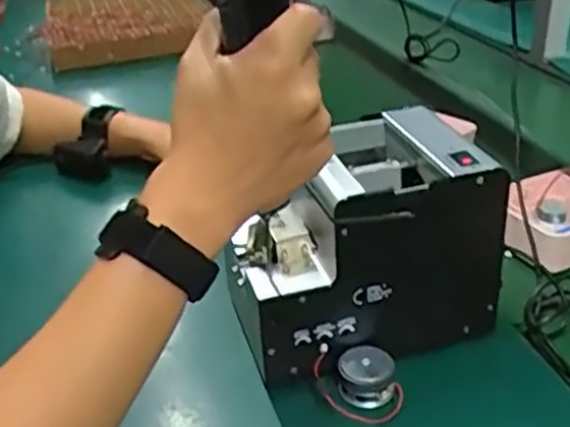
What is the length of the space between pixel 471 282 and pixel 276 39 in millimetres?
247

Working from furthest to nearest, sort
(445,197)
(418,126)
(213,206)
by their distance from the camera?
1. (418,126)
2. (445,197)
3. (213,206)

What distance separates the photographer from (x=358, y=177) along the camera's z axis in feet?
1.773

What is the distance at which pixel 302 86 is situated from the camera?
38.9 cm

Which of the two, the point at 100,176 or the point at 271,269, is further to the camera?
the point at 100,176

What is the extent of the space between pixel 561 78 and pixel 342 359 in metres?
0.840

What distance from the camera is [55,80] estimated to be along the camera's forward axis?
1.251 m

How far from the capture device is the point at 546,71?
3.875 feet

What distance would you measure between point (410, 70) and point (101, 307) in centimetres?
92.6

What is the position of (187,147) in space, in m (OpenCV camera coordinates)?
(-0.052, -0.035, 0.393)

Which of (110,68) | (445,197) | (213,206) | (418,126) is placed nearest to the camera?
(213,206)

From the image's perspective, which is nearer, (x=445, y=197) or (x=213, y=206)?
(x=213, y=206)

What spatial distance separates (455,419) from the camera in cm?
48.9

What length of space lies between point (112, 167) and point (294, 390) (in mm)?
463

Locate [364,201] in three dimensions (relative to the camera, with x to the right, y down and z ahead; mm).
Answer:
(51, -8, 476)

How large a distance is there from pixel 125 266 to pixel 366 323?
8.17 inches

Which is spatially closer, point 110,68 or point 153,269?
point 153,269

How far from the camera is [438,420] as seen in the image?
493mm

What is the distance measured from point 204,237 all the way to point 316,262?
139 millimetres

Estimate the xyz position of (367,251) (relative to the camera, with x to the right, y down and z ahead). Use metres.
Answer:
(0.055, 0.025, 0.495)

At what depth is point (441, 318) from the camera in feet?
1.766

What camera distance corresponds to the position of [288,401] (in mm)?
513

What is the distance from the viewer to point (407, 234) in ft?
1.630
